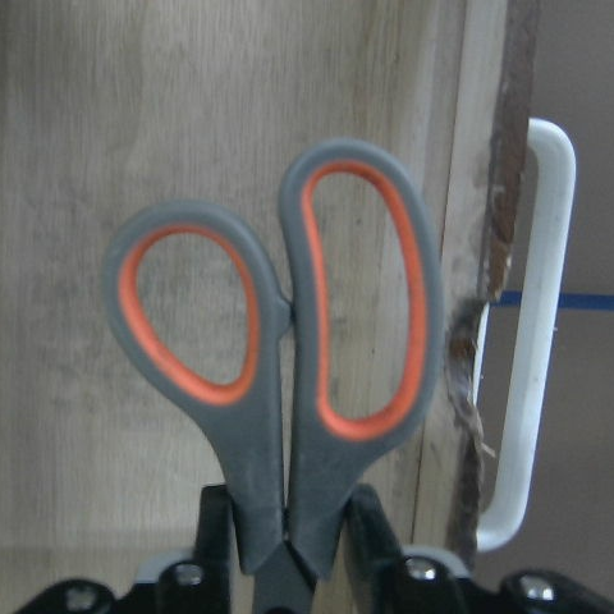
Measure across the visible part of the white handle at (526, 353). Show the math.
Actual span: about 16.3 cm
Opposite edges: (502, 545), (555, 125)
Span in pixels = sqrt((555 - 502)^2 + (545 - 125)^2) = 423 px
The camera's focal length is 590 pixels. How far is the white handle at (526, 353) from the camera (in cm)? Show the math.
Depth = focal length * actual span / span in pixels = 590 * 16.3 / 423 = 22.7 cm
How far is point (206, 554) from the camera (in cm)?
12.2
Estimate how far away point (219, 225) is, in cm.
14.1
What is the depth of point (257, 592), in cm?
15.2
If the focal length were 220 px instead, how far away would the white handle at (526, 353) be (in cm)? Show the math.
Depth = focal length * actual span / span in pixels = 220 * 16.3 / 423 = 8.5 cm
